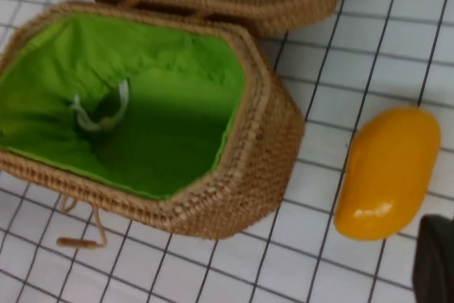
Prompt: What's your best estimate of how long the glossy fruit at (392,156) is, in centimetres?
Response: 11.1 cm

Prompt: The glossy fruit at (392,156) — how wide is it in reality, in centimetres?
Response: 6.2 cm

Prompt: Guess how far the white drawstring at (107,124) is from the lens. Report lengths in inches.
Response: 20.2 in

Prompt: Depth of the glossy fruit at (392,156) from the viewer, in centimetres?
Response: 38.0 cm

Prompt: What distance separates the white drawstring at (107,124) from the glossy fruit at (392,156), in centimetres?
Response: 29.4 cm

